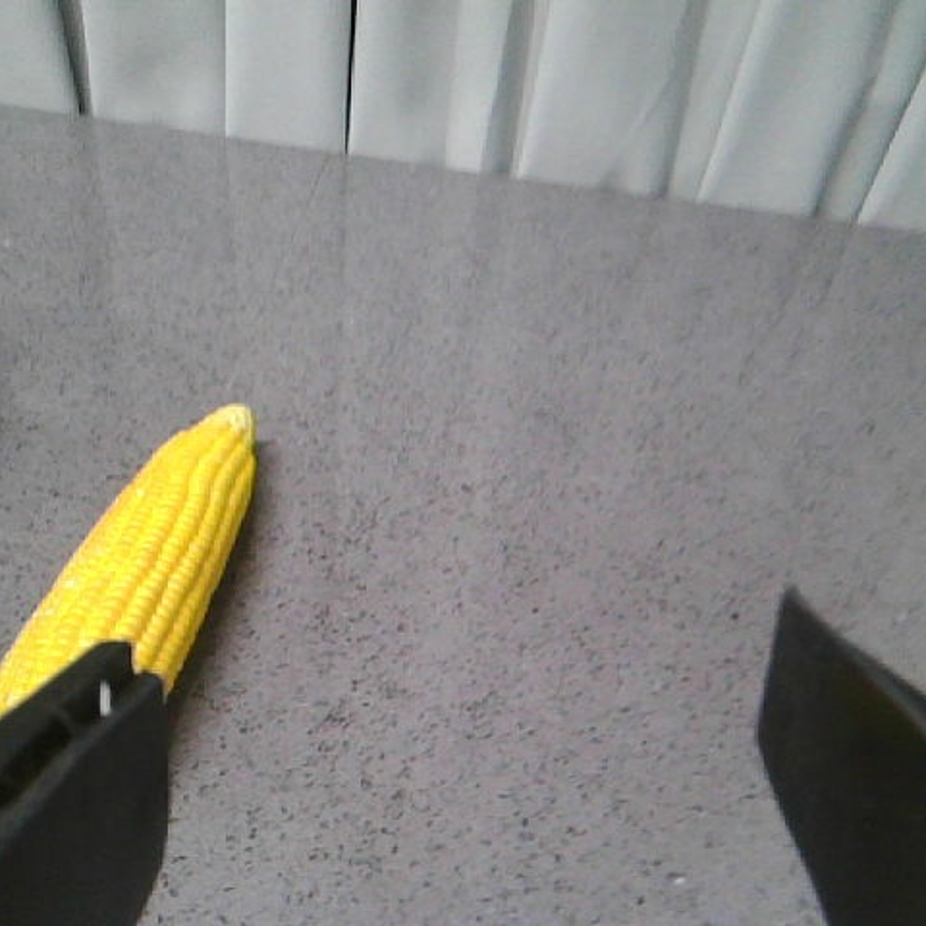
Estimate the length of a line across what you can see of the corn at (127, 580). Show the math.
Real size ~ 5.0 cm
Endpoints: (79, 547), (198, 629)
Size in the image = sqrt((198 - 79)**2 + (629 - 547)**2) = 145 px
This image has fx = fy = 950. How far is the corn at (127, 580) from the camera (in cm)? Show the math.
Depth = focal length * real size / size in the image = 950 * 5.0 / 145 = 32.8 cm
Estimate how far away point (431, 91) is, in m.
0.69
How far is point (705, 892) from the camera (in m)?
0.30
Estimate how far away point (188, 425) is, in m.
0.45
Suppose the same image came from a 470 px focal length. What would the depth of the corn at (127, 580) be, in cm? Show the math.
Depth = focal length * real size / size in the image = 470 * 5.0 / 145 = 16.2 cm
